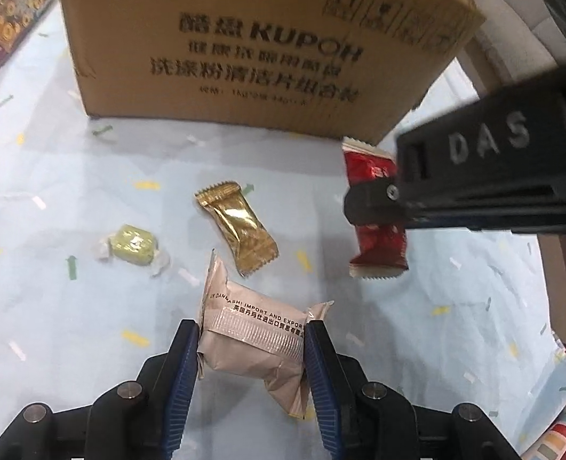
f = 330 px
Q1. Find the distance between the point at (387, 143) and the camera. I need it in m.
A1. about 0.272 m

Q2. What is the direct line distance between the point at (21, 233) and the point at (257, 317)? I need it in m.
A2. about 0.163 m

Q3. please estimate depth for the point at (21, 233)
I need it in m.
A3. about 0.159 m

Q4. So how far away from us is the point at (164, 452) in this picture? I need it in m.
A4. about 0.059 m

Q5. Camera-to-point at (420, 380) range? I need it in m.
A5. about 0.198 m

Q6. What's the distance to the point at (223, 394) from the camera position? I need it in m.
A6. about 0.163 m

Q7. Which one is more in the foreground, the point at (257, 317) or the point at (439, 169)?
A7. the point at (439, 169)

